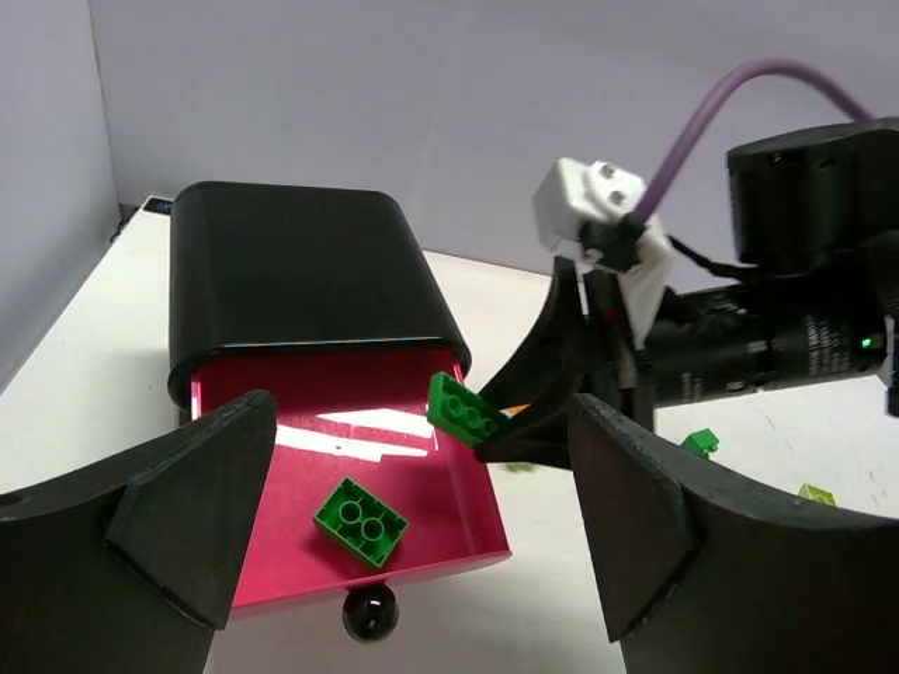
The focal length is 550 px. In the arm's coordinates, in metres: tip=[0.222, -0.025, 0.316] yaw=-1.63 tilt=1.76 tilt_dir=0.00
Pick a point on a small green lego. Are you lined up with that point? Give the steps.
Small green lego: pixel (354, 518)
Where the gripper would land if lowered vertically: below the picture
Offset right in the picture ≈ 0.004 m
Offset up in the picture ≈ 0.078 m
Picture right, in the arm's axes = (cos(yaw), sin(yaw)) = (cos(-1.63), sin(-1.63)) = (-0.059, -0.998)
Picture up, in the arm's axes = (-sin(yaw), cos(yaw)) = (0.998, -0.059)
Move = offset right · picture right + offset up · picture up = 0.004 · (-0.059, -0.998) + 0.078 · (0.998, -0.059) = (0.078, -0.009) m
Target = tip + move = (0.222, -0.025) + (0.078, -0.009) = (0.300, -0.034) m
Distance to move = √(0.078² + (-0.009)²) = 0.079 m
Lined up (within 0.02 m)? 0.079 ≥ 0.02, so no
